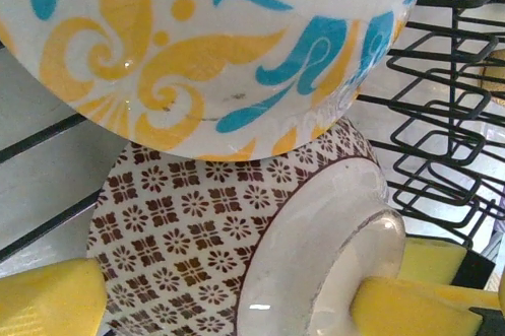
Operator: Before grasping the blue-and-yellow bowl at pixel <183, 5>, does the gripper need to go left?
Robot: Yes.
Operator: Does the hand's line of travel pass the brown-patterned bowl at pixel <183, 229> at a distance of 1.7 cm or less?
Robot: No.
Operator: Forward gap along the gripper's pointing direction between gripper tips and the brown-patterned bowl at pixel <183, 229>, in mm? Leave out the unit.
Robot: 13
